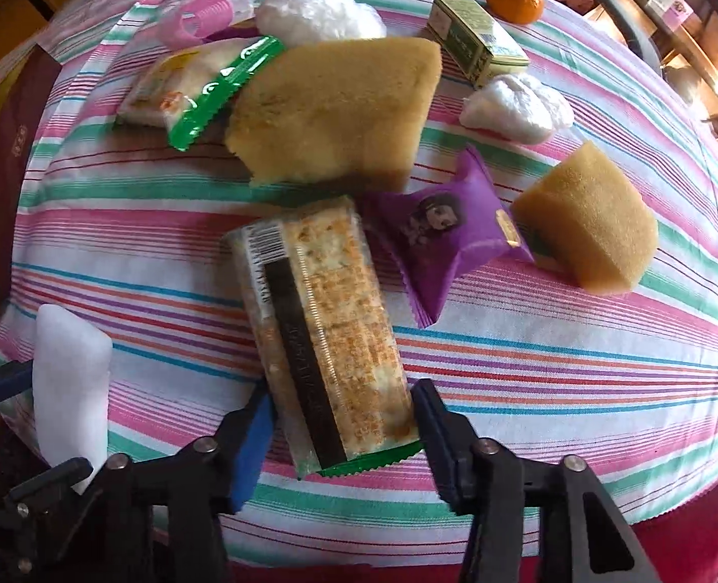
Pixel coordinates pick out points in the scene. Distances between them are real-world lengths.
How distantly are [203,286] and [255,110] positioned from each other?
8.0 cm

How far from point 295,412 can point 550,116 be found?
0.18 m

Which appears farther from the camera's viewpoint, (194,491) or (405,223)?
(405,223)

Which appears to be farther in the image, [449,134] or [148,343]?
[449,134]

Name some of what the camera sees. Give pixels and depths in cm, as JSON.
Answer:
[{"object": "cracker pack", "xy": [326, 324], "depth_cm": 10.8}]

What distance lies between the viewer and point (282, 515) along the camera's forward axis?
0.12 meters

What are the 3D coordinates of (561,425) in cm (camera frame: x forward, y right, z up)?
(12.7, 10.7, -6.8)

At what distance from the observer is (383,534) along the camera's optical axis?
0.383ft

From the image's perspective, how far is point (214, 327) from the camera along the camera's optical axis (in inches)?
4.98

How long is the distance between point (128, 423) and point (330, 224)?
141 millimetres

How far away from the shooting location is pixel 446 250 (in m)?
0.11

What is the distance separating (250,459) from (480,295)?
114 mm

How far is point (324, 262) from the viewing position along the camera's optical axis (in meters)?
0.11

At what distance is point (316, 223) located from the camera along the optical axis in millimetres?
113

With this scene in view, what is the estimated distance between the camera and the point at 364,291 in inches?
4.37

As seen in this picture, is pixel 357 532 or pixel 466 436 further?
pixel 357 532

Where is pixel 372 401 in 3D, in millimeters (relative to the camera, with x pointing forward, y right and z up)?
(106, 5, -39)

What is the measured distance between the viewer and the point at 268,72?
0.314 ft
